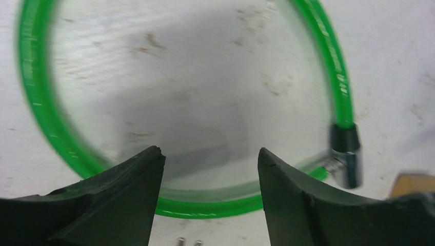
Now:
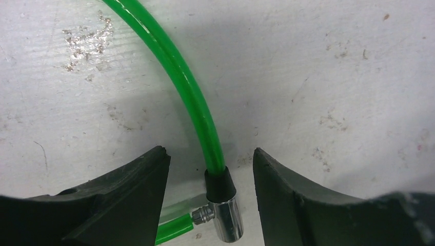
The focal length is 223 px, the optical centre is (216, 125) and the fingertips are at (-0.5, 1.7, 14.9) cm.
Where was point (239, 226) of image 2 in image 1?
[361, 175]
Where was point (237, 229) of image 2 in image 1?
[359, 178]
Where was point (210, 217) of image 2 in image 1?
[339, 167]
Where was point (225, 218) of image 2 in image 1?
[350, 167]
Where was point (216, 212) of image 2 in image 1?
[343, 163]
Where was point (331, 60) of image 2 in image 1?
out of view
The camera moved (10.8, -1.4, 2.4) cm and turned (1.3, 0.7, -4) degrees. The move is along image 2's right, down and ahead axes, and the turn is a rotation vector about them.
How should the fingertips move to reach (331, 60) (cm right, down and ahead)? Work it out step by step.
Same point in image 1: out of view, so can't triangulate
Estimated depth: about 16.1 cm
Right of the camera = (x - centre x) * depth / focal length = (331 - 216) * 16.1 / 223 = 8.3 cm
Down from the camera = (y - centre y) * depth / focal length = (60 - 125) * 16.1 / 223 = -4.7 cm
From the fingertips = (right, down, depth) - fingertips = (8.3, -4.7, 16.1) - (-0.5, 1.7, 14.9) = (8.8, -6.4, 1.2) cm
Between the fingers? no
